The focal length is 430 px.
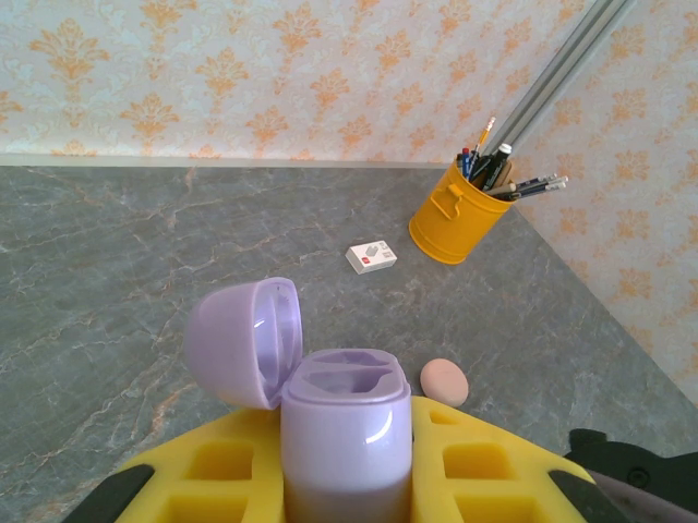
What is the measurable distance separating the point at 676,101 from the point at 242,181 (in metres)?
0.621

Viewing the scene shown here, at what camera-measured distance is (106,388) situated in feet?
1.000

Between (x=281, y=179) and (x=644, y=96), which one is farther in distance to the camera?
(x=644, y=96)

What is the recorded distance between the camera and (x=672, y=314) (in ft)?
2.115

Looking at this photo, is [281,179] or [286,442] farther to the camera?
[281,179]

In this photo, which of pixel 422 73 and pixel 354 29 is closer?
pixel 354 29

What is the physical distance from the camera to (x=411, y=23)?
0.533 m

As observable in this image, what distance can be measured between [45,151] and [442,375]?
18.11 inches

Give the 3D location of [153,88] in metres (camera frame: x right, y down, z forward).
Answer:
(-0.198, -0.181, 0.443)

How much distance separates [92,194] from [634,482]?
45.6 centimetres

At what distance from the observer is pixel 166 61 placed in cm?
42.9

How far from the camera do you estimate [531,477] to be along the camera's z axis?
0.062m

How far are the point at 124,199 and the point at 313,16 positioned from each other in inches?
11.06

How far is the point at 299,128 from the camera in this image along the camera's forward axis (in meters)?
0.578

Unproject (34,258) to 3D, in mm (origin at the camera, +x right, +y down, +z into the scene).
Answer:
(-252, -3, 346)

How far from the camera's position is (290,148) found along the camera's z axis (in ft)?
1.963

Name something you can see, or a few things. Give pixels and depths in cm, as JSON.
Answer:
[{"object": "lilac charging case", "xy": [347, 421], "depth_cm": 6.1}]

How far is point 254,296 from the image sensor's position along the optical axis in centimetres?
7.3
